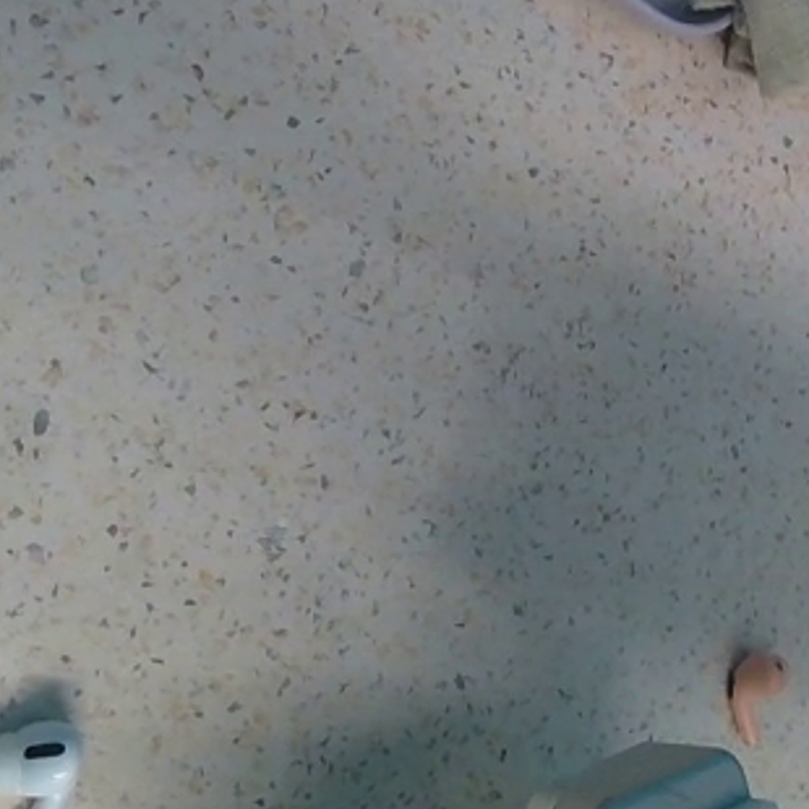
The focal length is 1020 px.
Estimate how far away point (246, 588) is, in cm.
24.7
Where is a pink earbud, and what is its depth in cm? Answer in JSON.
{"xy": [758, 677], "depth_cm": 33.7}
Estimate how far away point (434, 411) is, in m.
0.272
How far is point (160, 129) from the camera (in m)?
0.228
